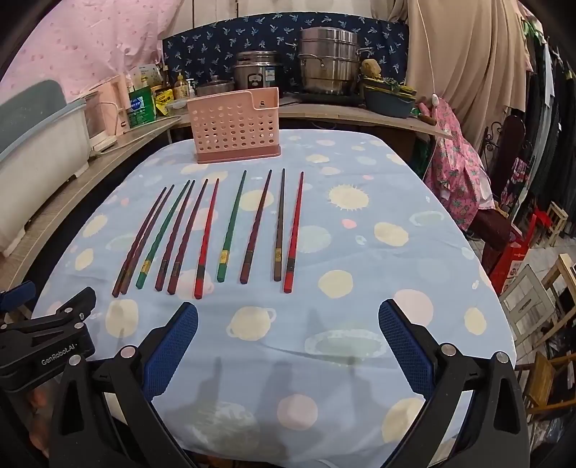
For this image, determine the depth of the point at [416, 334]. about 7.6 cm
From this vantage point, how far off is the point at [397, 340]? about 8.9 cm
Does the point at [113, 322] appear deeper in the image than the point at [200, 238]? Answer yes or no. no
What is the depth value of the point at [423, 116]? about 77.5 cm
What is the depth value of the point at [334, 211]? about 29.7 cm
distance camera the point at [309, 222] about 28.2 cm
